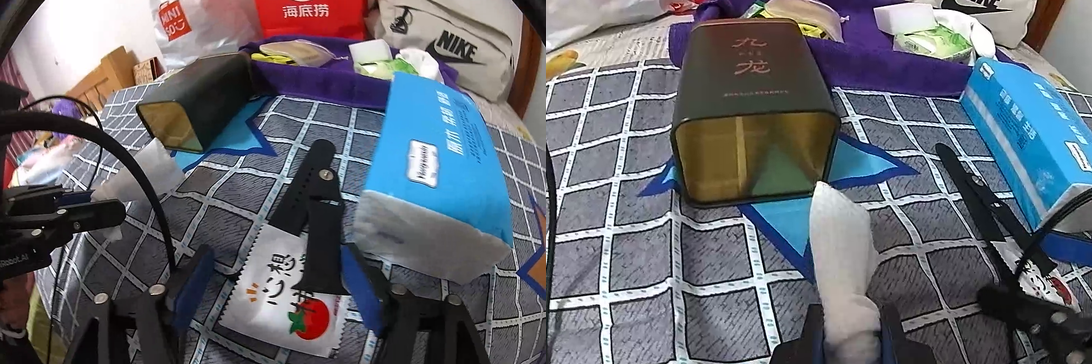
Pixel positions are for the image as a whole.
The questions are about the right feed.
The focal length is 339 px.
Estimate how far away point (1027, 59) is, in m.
0.494
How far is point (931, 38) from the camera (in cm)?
30.2
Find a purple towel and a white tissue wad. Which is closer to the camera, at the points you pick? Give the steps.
Purple towel: at (872, 61), depth ≈ 25.2 cm
White tissue wad: at (843, 264), depth ≈ 12.7 cm
Depths: 12.7 < 25.2
Closer to the camera: white tissue wad
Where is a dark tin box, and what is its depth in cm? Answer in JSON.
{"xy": [751, 104], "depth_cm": 13.9}
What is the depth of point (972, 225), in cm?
20.6
